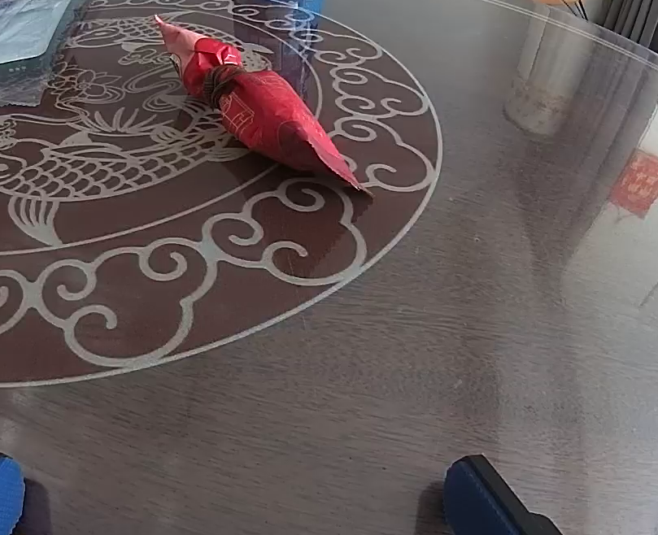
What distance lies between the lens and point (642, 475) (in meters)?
0.12

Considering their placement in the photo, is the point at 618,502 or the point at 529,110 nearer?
the point at 618,502

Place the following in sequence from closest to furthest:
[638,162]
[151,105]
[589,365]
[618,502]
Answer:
[618,502] → [589,365] → [151,105] → [638,162]

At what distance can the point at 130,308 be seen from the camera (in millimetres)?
130

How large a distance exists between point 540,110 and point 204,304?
0.22m

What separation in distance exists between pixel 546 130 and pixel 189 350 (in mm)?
212

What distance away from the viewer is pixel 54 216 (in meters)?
0.15

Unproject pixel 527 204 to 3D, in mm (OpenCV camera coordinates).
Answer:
(81, -26, 190)

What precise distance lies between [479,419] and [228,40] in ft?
0.75

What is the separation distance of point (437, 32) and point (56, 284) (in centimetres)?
28.5

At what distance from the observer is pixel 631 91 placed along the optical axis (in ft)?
1.07

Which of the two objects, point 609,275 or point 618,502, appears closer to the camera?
point 618,502

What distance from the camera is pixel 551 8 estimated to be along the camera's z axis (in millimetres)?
441

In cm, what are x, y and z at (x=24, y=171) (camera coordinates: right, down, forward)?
(-11.2, -3.9, 16.2)

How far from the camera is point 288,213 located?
0.537 ft

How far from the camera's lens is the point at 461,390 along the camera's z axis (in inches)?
5.08

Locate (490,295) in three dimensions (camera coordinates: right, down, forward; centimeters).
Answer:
(5.2, 0.8, 15.4)

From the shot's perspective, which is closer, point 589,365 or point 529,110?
point 589,365

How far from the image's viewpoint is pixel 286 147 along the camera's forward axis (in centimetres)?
16.5

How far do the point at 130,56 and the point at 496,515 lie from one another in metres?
0.25

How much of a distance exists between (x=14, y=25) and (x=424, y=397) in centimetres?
29.8

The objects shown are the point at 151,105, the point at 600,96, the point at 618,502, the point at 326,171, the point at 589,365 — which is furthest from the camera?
the point at 600,96

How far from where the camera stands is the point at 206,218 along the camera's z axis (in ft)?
0.51
